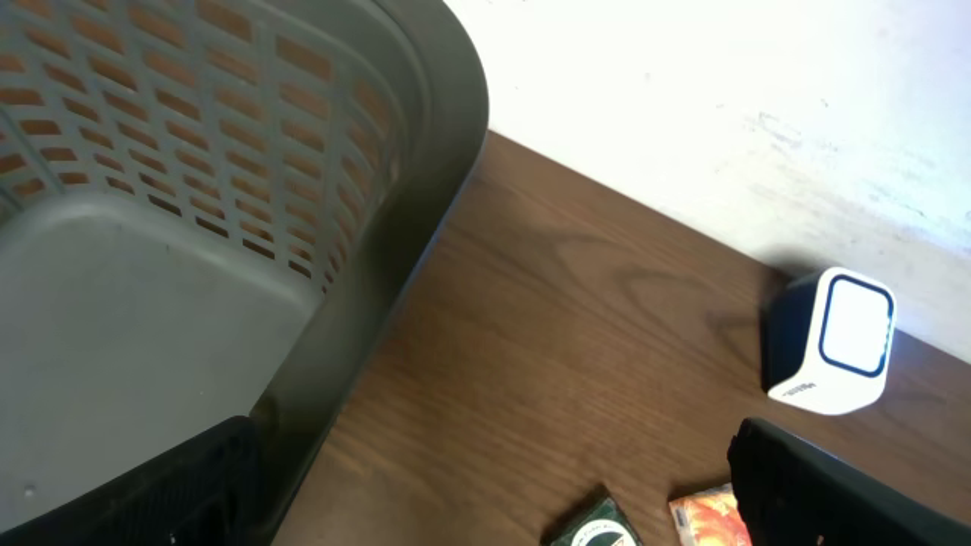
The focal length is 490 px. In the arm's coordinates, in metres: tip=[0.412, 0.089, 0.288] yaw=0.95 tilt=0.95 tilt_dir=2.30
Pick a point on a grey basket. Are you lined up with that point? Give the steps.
Grey basket: pixel (240, 137)
Going straight down, the gripper lands at: (364, 499)
Gap right in the image ~ -0.096 m
Gap up in the image ~ 0.166 m
Image right, in the arm's axes = (cos(yaw), sin(yaw)) = (cos(0.95), sin(0.95)) = (0.582, 0.813)
Image up, in the arm's axes = (-sin(yaw), cos(yaw)) = (-0.813, 0.582)
Move = gap right * image right + gap up * image up = -0.096 * (0.582, 0.813) + 0.166 * (-0.813, 0.582) = (-0.191, 0.019) m
Target = tip + move = (0.412, 0.089) + (-0.191, 0.019) = (0.221, 0.108) m
Length of the move = sqrt((-0.191)**2 + 0.019**2) = 0.192 m
Lined up (within 0.02 m)? 0.192 >= 0.02, so no
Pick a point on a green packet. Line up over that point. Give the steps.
Green packet: pixel (592, 522)
Going straight down, the gripper lands at: (364, 499)
Gap right in the image ~ 0.164 m
Gap up in the image ~ -0.014 m
Image right, in the arm's axes = (cos(yaw), sin(yaw)) = (cos(0.95), sin(0.95)) = (0.582, 0.813)
Image up, in the arm's axes = (-sin(yaw), cos(yaw)) = (-0.813, 0.582)
Move = gap right * image right + gap up * image up = 0.164 * (0.582, 0.813) + (-0.014) * (-0.813, 0.582) = (0.107, 0.125) m
Target = tip + move = (0.412, 0.089) + (0.107, 0.125) = (0.519, 0.214) m
Length of the move = sqrt(0.107**2 + 0.125**2) = 0.165 m
Lined up before moving (within 0.02 m)? 0.165 >= 0.02, so no
